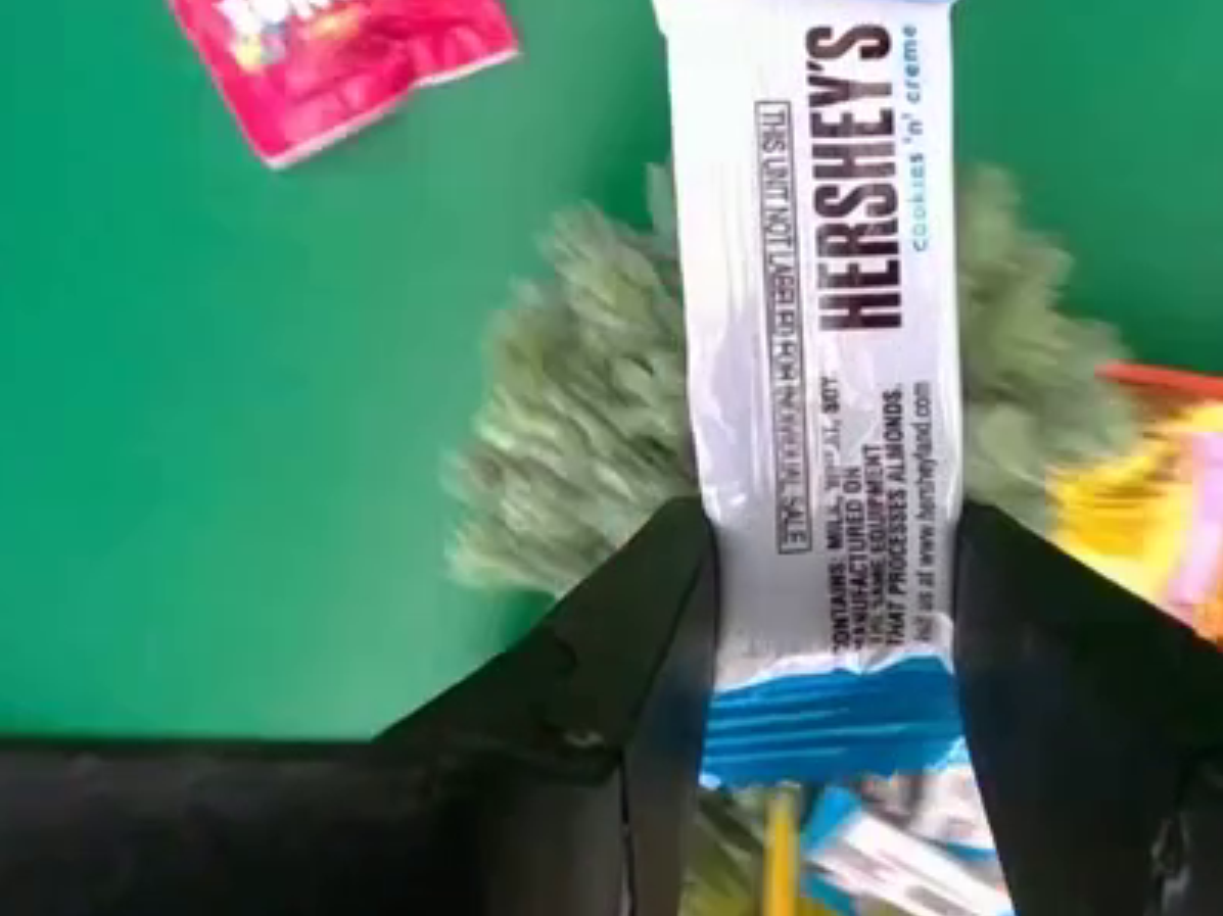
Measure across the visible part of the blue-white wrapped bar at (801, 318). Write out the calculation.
Physical span ~ 2.7 cm
Opposite edges: (685, 318), (957, 318)
Span in the image = 957 - 685 = 272 px
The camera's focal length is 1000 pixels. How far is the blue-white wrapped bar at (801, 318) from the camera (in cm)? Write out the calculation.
Distance = focal length * physical span / span in the image = 1000 * 2.7 / 272 = 9.9 cm
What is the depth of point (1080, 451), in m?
0.205
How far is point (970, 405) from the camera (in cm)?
19.6
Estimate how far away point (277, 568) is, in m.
0.333
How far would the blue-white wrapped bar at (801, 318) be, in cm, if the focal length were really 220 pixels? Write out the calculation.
Distance = focal length * physical span / span in the image = 220 * 2.7 / 272 = 2.2 cm
